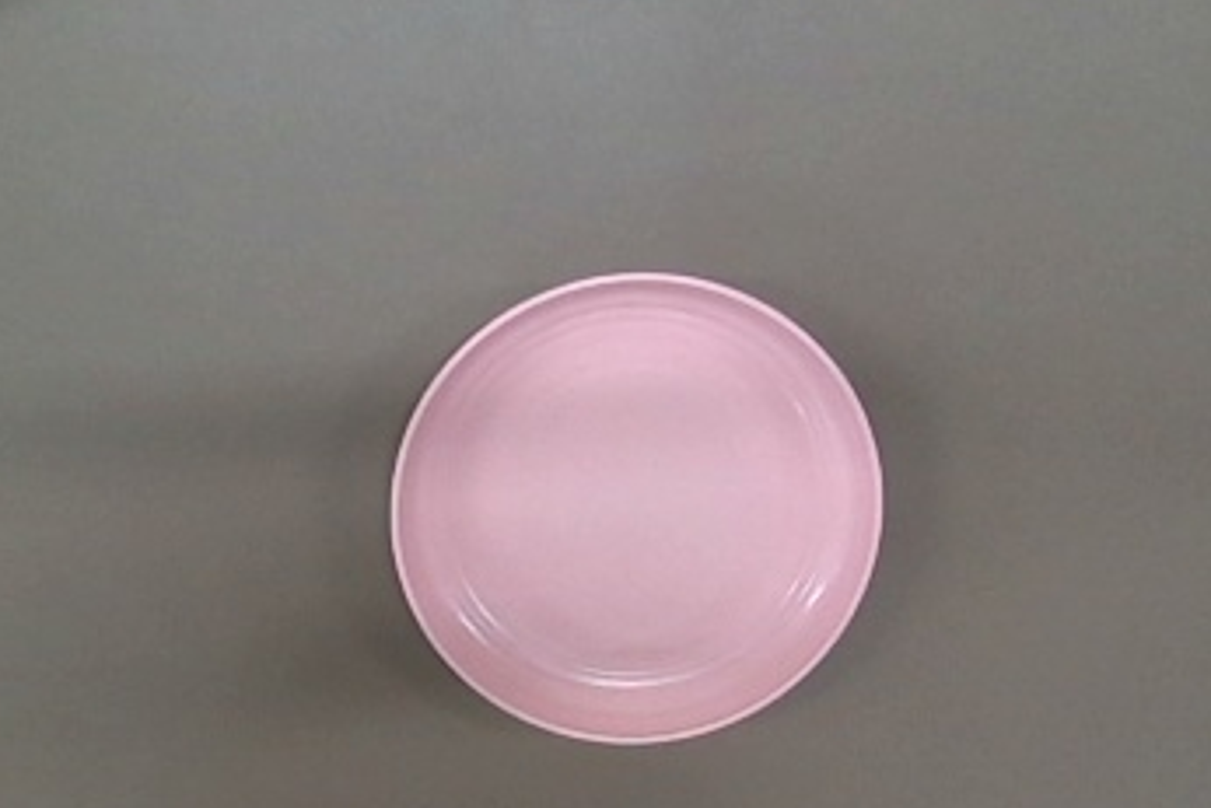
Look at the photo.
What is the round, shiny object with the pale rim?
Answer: It is a shallow plate or dish.
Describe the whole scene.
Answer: A single round pink plate with a raised rim sits on a plain grey surface. The plate is empty and slightly shiny, with soft shadows around it. Nothing else is in view.
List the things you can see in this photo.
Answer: A pink plate on a plain grey surface.
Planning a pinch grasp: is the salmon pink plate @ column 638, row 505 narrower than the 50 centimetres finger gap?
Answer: yes
